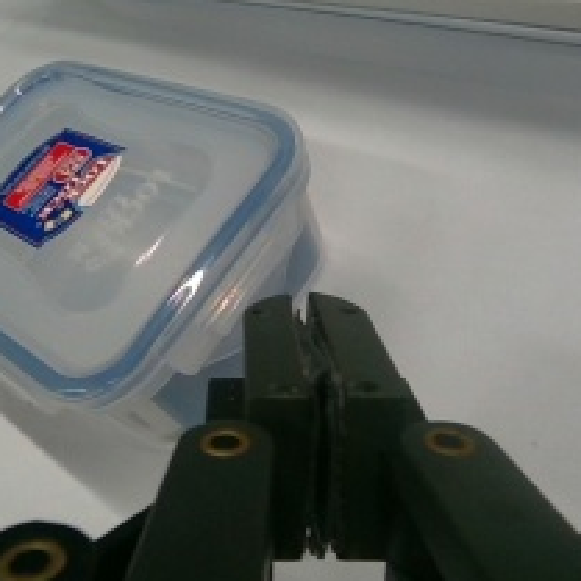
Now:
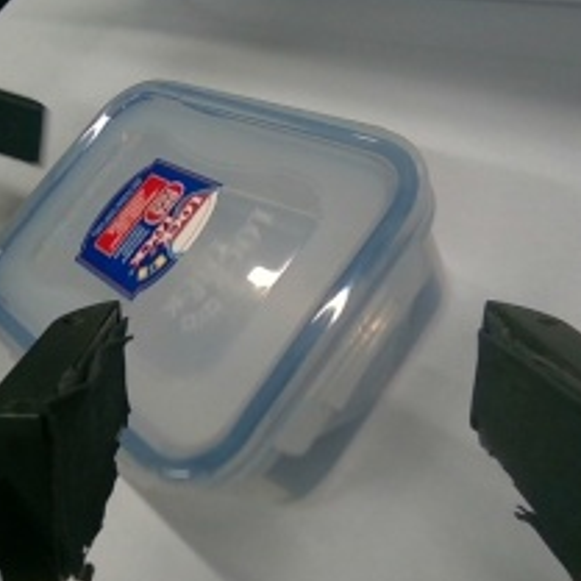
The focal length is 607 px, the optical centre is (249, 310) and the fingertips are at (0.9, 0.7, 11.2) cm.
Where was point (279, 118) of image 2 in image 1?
[178, 95]
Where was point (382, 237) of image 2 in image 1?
[262, 190]
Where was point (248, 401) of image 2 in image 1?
[142, 328]
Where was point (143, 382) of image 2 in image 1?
[45, 315]
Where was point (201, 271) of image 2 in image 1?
[104, 221]
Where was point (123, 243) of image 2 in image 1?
[32, 200]
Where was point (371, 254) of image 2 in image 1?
[253, 203]
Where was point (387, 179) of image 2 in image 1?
[270, 145]
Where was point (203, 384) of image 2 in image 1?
[101, 316]
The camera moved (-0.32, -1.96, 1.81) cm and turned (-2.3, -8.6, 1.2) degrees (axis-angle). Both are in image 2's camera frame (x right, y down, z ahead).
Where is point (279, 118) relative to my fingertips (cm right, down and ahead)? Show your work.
Same point in image 1: (178, 95)
Lens distortion: small
Without the rotation = (178, 95) rotated by (2.3, 8.6, -1.2) degrees = (264, 69)
Shift in y = 69 - 118 = -49 px
Pixels from centre = 69 - 310 = -241 px
Depth = (focal length * move down - pixels from centre * move ahead) / shift = (607 * (-1.96) - (-241) * 1.81) / (-49) = (-1189.72 - (-436.21)) / (-49) = -753.51 / (-49) = 15.4 cm
Right of the camera = (x - centre x) * depth / focal length = (279 - 249) * 15.4 / 607 = 0.8 cm
Down from the camera = (y - centre y) * depth / focal length = (118 - 310) * 15.4 / 607 = -4.9 cm
From the fingertips = (right, down, depth) - fingertips = (0.8, -4.9, 15.4) - (0.9, 0.7, 11.2) = (-0.1, -5.6, 4.2) cm
If I closed now, would that point be between the fingertips? no
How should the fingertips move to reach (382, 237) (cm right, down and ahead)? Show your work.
Same point in image 1: (262, 190)
Lens distortion: small
Without the rotation = (262, 190) rotated by (2.3, 8.6, -1.2) degrees = (352, 161)
Shift in y = 161 - 237 = -76 px
Pixels from centre = 161 - 310 = -149 px
Depth = (focal length * move down - pixels from centre * move ahead) / shift = (607 * (-1.96) - (-149) * 1.81) / (-76) = (-1189.72 - (-269.69)) / (-76) = -920.03 / (-76) = 12.1 cm
Right of the camera = (x - centre x) * depth / focal length = (382 - 249) * 12.1 / 607 = 2.7 cm
Down from the camera = (y - centre y) * depth / focal length = (237 - 310) * 12.1 / 607 = -1.5 cm
From the fingertips = (right, down, depth) - fingertips = (2.7, -1.5, 12.1) - (0.9, 0.7, 11.2) = (1.8, -2.2, 0.9) cm
If I closed now, would that point be between the fingertips? maybe
